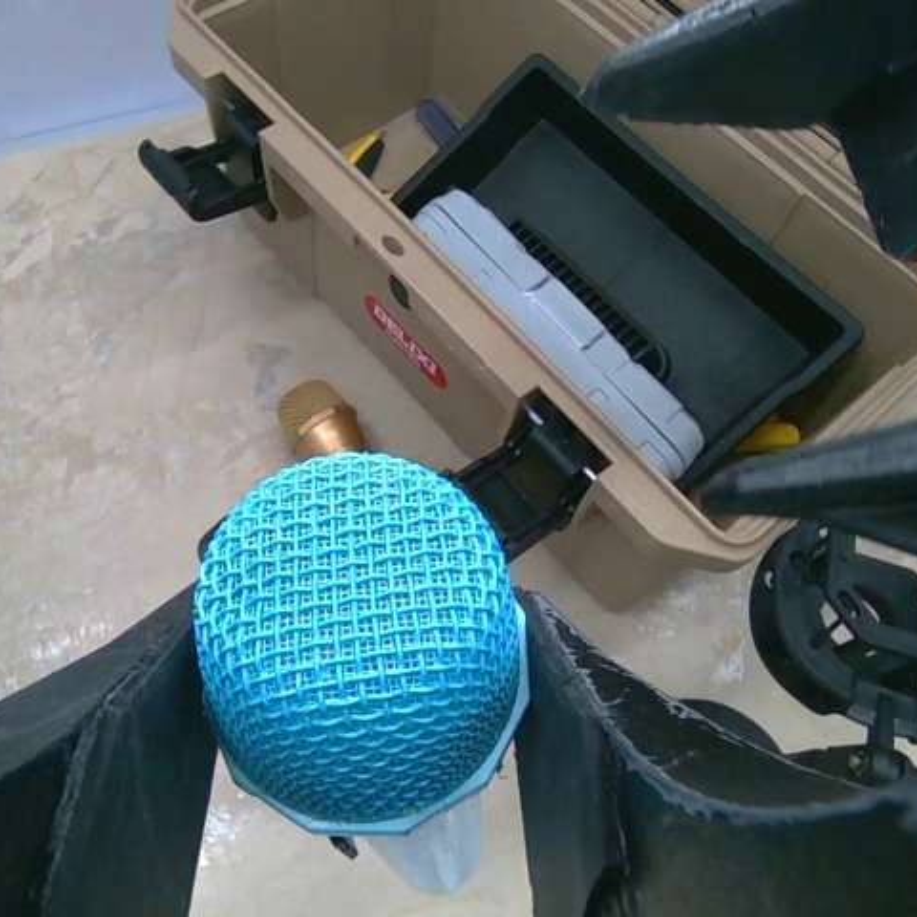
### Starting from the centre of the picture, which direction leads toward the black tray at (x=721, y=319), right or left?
right

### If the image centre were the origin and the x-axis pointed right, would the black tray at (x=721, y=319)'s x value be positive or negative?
positive

